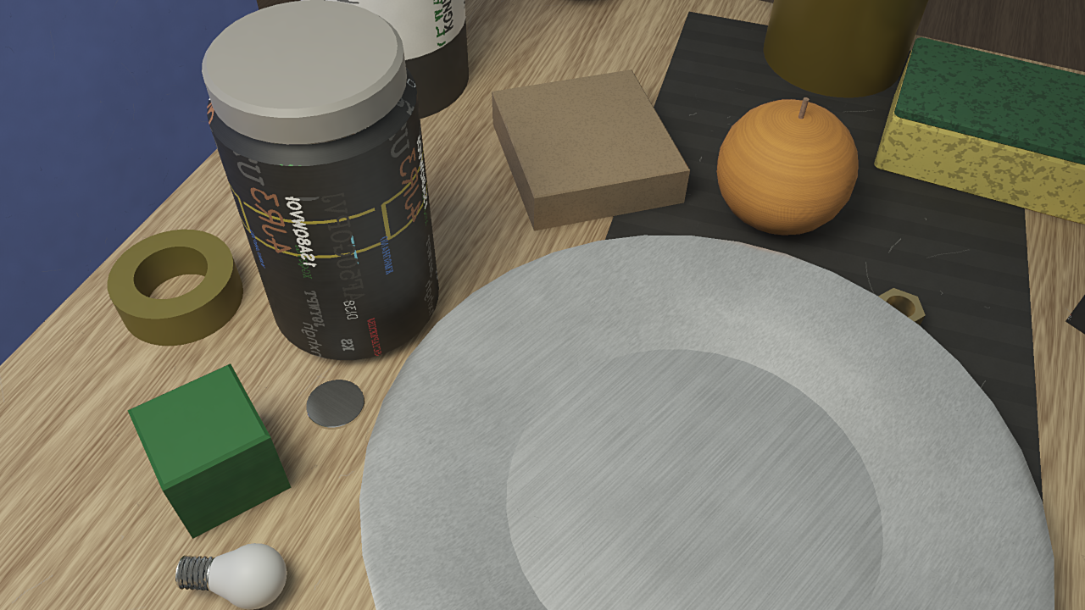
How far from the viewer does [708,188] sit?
47.0cm

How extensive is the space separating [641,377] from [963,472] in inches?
5.13

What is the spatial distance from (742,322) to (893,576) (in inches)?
4.82

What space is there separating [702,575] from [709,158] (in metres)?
0.24

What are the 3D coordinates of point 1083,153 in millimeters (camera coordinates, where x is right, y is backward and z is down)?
(259, -429, -72)

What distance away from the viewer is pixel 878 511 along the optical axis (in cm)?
34.6

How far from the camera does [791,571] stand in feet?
1.08

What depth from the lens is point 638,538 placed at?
33.7 cm

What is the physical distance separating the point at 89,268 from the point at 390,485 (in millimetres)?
468

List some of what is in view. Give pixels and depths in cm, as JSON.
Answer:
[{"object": "box", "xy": [587, 149], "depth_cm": 45.2}]

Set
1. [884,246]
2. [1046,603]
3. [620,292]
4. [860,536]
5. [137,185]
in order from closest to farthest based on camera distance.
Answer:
[1046,603]
[860,536]
[620,292]
[884,246]
[137,185]

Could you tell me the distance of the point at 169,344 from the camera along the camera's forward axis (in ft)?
1.30

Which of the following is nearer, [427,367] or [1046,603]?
[1046,603]

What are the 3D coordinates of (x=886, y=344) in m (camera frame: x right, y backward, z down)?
(0.147, -0.382, 0.017)

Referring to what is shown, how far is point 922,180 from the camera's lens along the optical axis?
475mm

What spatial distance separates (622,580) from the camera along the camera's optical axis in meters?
0.33

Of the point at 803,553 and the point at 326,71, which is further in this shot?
the point at 803,553

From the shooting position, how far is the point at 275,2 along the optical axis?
7.345 feet
